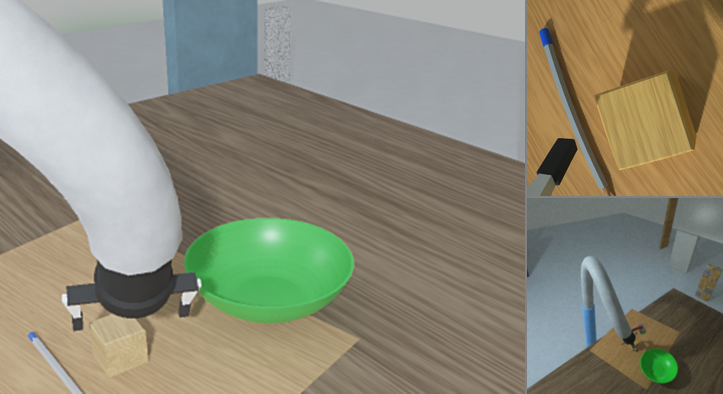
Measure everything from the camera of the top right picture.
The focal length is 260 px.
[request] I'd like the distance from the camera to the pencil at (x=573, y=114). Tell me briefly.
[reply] From the viewpoint of this photo, the pencil at (x=573, y=114) is 18.3 centimetres away.
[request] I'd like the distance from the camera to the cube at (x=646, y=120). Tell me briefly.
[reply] From the viewpoint of this photo, the cube at (x=646, y=120) is 13.0 centimetres away.
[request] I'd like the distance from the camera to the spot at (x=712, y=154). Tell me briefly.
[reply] From the viewpoint of this photo, the spot at (x=712, y=154) is 16.2 centimetres away.
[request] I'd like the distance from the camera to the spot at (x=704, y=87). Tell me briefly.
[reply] From the viewpoint of this photo, the spot at (x=704, y=87) is 16.1 centimetres away.
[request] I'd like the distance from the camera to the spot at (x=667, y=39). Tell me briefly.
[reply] From the viewpoint of this photo, the spot at (x=667, y=39) is 16.7 centimetres away.
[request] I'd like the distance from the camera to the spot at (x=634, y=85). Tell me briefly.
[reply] From the viewpoint of this photo, the spot at (x=634, y=85) is 13.1 centimetres away.
